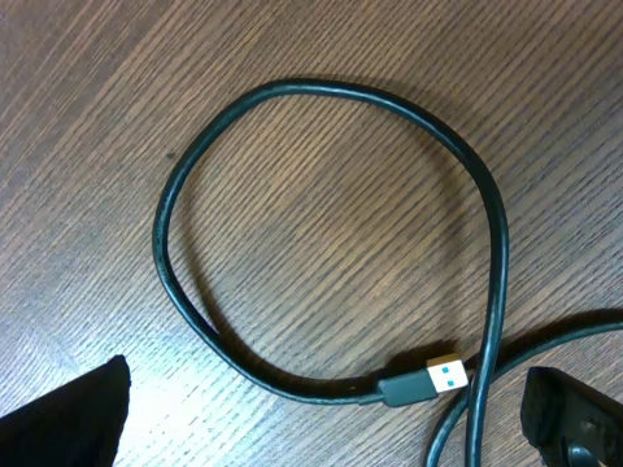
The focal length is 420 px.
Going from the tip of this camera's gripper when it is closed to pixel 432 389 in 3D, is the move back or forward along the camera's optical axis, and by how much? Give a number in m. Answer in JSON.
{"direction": "forward", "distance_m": 0.050}

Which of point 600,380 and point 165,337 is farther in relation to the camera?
point 165,337

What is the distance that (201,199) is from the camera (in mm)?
167

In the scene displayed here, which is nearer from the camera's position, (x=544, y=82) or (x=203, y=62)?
(x=544, y=82)

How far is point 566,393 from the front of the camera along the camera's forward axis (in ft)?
0.262

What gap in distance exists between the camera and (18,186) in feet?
0.609

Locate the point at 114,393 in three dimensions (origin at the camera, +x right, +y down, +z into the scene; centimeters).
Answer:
(-4.2, 3.4, 9.1)

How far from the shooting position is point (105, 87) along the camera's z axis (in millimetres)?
173

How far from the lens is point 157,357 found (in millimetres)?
178

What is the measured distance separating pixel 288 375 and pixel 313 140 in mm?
91

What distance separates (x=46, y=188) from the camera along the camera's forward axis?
0.183 meters

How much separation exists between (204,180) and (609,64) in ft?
0.483

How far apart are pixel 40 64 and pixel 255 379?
0.157 meters

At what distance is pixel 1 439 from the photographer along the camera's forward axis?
0.063m

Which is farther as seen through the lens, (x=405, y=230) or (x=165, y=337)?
(x=165, y=337)

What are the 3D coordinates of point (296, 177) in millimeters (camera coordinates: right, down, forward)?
(-5, -21, 158)

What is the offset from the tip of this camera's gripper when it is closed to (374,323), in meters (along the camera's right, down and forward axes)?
(0.019, -0.001, 0.061)

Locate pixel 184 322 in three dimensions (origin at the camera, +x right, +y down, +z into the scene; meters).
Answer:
(-0.051, 0.036, 0.173)

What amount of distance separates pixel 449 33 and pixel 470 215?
0.064 m

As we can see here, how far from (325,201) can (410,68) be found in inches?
2.21

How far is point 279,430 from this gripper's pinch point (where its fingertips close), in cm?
8.7

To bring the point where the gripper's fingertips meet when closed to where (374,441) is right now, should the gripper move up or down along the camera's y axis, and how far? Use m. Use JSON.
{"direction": "down", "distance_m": 0.045}

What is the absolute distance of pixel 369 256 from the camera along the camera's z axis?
0.506 feet

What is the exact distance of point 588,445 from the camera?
7.3cm
